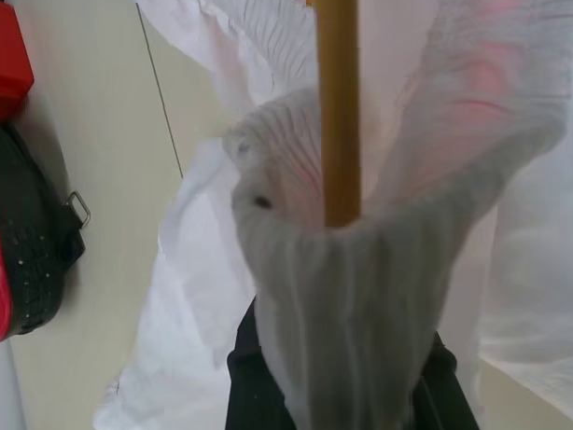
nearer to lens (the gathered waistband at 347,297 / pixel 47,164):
The gathered waistband at 347,297.
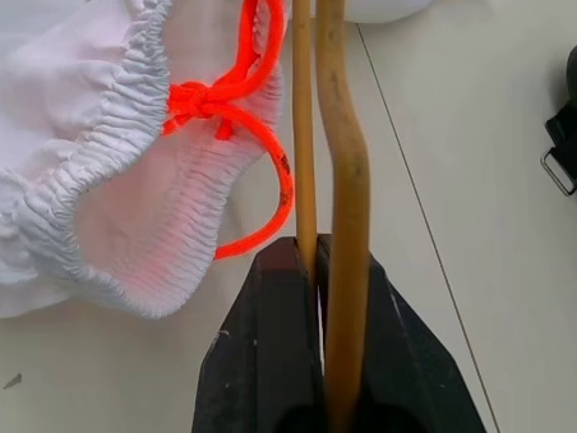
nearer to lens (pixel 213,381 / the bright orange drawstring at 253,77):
Pixel 213,381.
